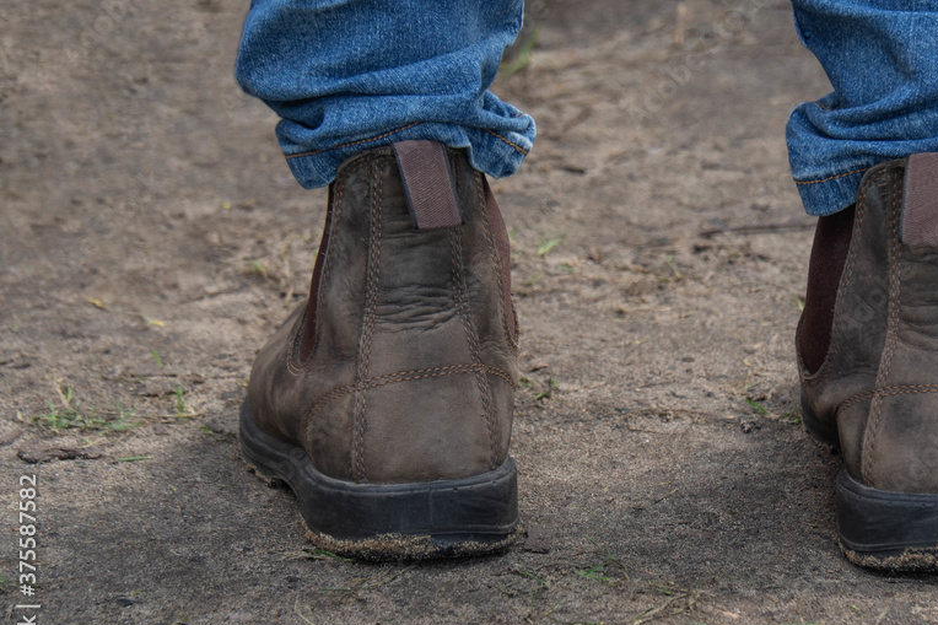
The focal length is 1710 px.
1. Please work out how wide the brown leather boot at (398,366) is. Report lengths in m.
about 0.10 m
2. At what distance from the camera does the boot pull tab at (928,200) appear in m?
about 0.65 m
